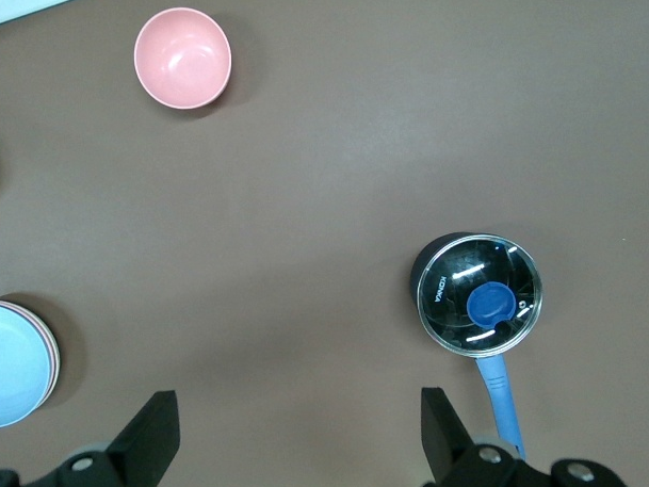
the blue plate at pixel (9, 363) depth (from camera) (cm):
65.5
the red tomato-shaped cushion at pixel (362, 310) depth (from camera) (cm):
Not found
